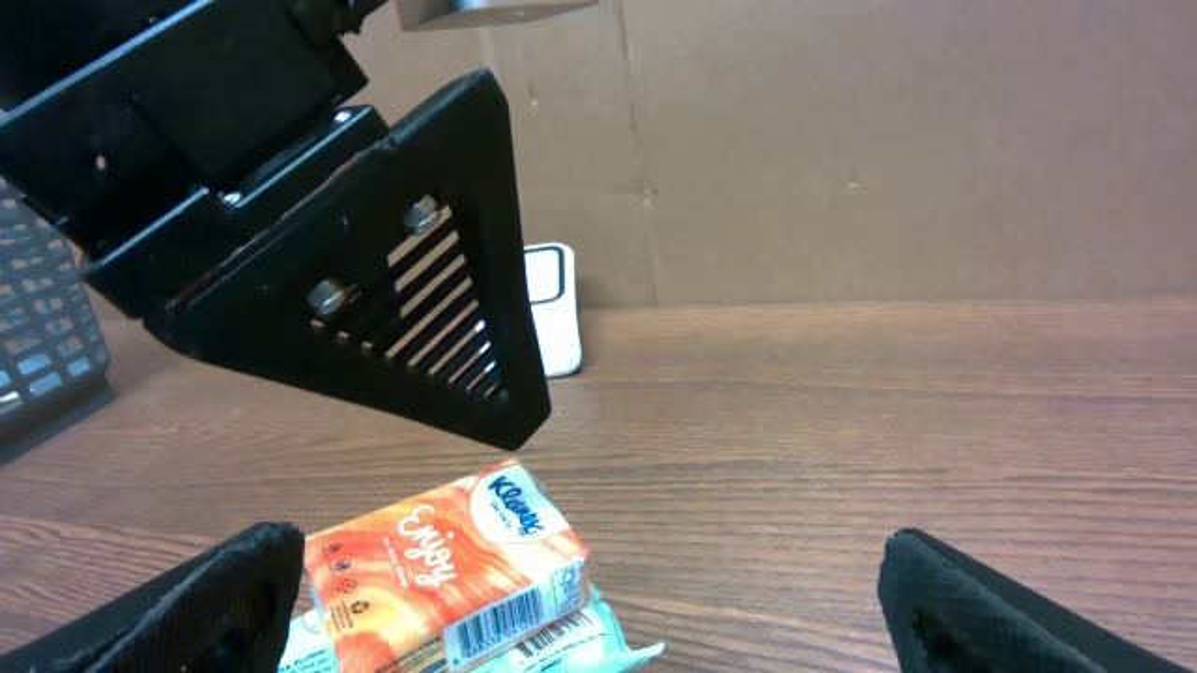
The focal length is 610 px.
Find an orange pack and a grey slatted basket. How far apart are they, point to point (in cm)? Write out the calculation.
Orange pack: pixel (446, 572), depth ≈ 17.6 cm
Grey slatted basket: pixel (51, 343), depth ≈ 57.6 cm
Gap across the image ≈ 48.0 cm
Depth gap = 57.6 − 17.6 = 40.0 cm
Distance = √(gap across the image² + depth gap²) = √(48.0² + 40.0²) = 62.5 cm
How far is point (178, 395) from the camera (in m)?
0.636
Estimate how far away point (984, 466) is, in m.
0.359
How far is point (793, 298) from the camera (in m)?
0.604
